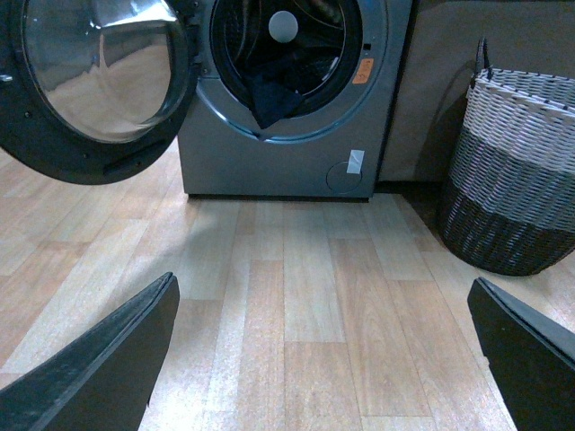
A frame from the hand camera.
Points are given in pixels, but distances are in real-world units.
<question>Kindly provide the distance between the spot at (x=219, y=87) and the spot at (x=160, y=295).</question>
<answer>Estimated: 37.8 inches.</answer>
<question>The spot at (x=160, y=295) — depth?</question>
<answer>3.5 inches from the camera.</answer>
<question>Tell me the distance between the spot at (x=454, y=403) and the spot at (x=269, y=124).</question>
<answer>They're about 31.0 inches apart.</answer>
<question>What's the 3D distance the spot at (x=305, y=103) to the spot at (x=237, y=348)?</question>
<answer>Estimated: 26.1 inches.</answer>
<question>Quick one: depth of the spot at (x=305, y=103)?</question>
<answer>Maybe 39.2 inches.</answer>
